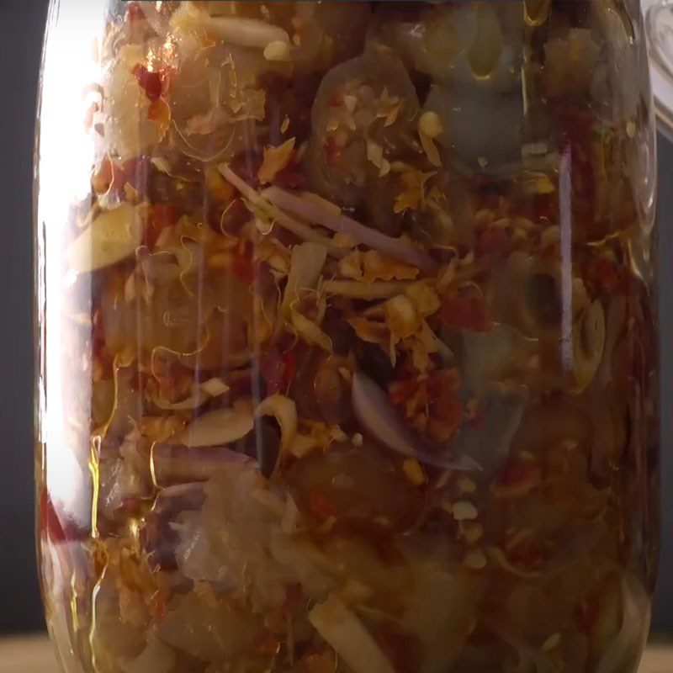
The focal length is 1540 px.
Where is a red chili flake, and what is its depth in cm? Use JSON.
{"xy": [517, 479], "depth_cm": 23.2}
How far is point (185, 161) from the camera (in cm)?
23.2
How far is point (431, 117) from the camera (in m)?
0.23
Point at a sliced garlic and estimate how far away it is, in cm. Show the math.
Location: (106, 240)
Opposite edges: (71, 267), (140, 214)
Size in the image = √((140 − 71)² + (267 − 214)²) = 87 px
Real size ≈ 1.3 cm
Depth = focal length × real size ÷ size in the image = 1540 × 1.3 ÷ 87 = 23.0 cm
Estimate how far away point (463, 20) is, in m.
0.23
